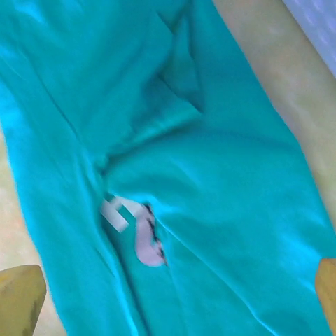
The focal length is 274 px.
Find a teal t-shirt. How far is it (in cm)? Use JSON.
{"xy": [243, 210], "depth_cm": 18.7}
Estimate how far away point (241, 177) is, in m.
0.187
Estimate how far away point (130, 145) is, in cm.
18.7
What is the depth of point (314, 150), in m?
0.179
